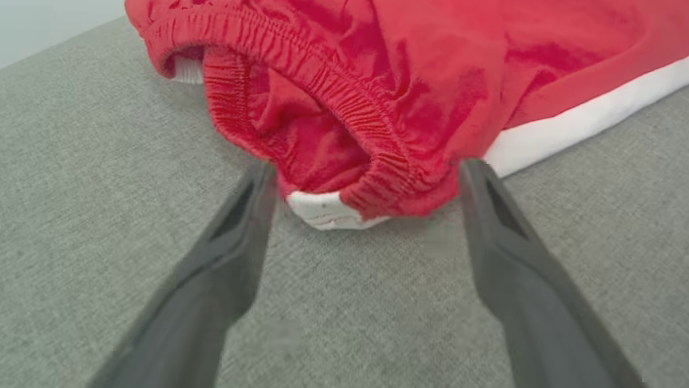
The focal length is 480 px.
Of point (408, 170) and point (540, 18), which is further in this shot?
point (540, 18)

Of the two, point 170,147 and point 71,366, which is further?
point 170,147

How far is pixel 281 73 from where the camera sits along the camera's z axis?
0.640ft

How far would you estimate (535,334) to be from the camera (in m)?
0.07

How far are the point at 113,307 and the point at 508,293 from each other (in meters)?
0.14

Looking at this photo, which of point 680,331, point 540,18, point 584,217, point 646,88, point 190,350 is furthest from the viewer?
point 540,18

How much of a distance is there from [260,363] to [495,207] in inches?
3.83

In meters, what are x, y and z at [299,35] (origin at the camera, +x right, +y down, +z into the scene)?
(-0.019, -0.067, 0.197)

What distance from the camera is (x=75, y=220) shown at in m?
0.20

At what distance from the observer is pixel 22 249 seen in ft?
0.63

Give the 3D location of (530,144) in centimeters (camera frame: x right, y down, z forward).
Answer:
(7.8, -2.1, 19.6)

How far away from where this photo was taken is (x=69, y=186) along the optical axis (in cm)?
21.4

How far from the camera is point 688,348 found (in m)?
0.15

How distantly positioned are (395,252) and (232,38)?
110 mm

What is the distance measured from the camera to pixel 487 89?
6.99 inches

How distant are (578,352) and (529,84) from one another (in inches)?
6.75

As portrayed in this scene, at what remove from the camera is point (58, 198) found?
20.9cm

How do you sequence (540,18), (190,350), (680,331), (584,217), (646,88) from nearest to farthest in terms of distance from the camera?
(190,350) < (680,331) < (584,217) < (646,88) < (540,18)

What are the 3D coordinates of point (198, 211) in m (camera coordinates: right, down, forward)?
(-0.060, 0.007, 0.195)

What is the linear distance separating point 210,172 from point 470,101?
11.4 cm

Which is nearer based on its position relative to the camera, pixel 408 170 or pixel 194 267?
pixel 194 267

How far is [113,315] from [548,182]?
0.568 ft

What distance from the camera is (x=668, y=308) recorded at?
0.524 feet
